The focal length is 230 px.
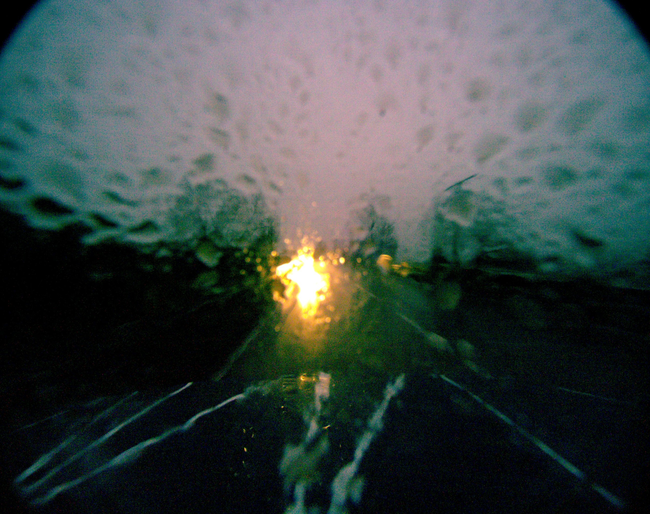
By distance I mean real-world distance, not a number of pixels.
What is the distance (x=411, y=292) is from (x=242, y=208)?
26401 mm

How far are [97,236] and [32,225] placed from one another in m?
2.20

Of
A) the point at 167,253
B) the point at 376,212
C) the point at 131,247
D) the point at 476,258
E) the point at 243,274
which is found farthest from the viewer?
the point at 376,212

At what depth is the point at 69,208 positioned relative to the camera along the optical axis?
4416cm

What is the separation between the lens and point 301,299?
29.4 ft

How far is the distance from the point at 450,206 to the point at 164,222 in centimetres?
3063

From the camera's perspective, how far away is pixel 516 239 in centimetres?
3171

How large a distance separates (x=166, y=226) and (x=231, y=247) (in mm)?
7795

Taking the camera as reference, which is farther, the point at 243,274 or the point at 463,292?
the point at 243,274

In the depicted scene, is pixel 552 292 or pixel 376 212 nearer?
pixel 552 292

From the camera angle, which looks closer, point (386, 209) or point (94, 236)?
point (94, 236)

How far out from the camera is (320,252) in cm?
7545

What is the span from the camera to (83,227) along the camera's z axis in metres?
9.27

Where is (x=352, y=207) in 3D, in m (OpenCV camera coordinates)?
(7.63, -14.87, 65.17)

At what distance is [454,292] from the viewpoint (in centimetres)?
951

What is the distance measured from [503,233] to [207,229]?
41375 mm

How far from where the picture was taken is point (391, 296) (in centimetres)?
886

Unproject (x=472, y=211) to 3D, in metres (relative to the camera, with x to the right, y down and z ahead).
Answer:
(22.33, -7.38, 34.93)

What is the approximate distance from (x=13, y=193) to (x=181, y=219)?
14.4m

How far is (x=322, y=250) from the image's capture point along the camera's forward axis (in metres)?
75.7

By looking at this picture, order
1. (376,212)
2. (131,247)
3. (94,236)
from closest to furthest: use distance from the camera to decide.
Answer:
1. (94,236)
2. (131,247)
3. (376,212)

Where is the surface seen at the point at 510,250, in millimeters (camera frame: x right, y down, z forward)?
(27200, -1390, 33762)

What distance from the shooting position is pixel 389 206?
63.7m
